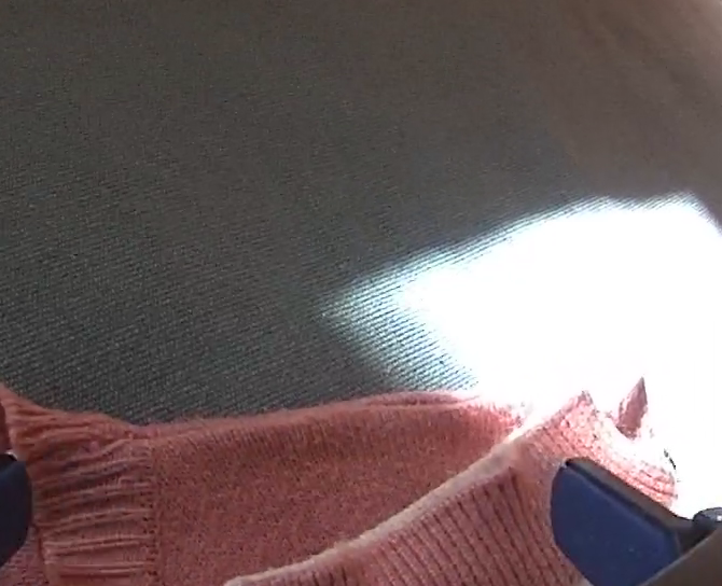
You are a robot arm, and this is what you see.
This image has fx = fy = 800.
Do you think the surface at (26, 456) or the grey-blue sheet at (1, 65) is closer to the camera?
surface at (26, 456)

